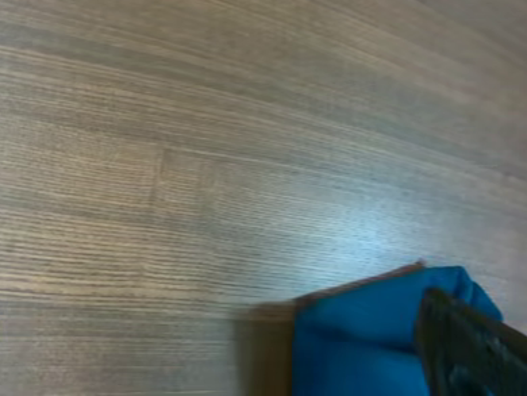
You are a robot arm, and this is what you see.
1. For the blue fabric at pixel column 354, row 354, what's the left/right correction for the gripper?
1) 0.100 m to the right
2) 0.100 m to the left
1) 0.100 m to the right
2. please estimate depth for the blue fabric
1) 1.339 m
2) 0.807 m
3) 0.293 m
4) 0.486 m
3) 0.293 m
3. The blue fabric relative to the end effector axis, up/down, as seen from the wrist camera?
1) 0.178 m up
2) 0.178 m down
2) 0.178 m down
